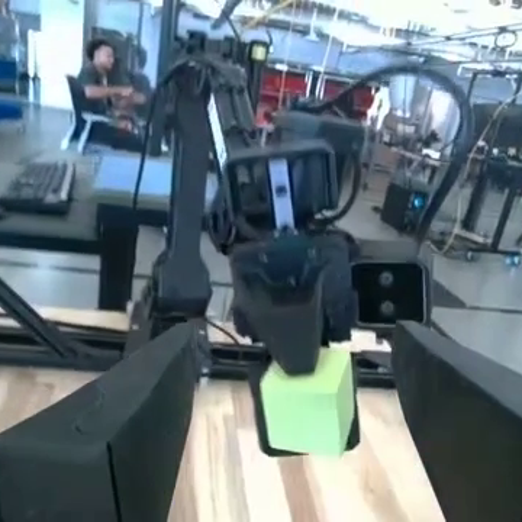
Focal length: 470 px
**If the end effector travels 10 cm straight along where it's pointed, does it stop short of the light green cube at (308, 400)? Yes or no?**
no

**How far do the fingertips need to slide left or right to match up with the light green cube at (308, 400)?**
Best guess: 1.0 cm to the right.

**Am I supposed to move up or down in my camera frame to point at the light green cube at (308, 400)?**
Direction: down.

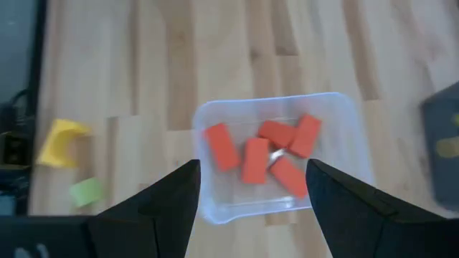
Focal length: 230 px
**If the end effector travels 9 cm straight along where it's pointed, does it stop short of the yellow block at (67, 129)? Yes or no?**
yes

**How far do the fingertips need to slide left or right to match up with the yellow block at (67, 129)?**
Best guess: 23.1 cm to the left.

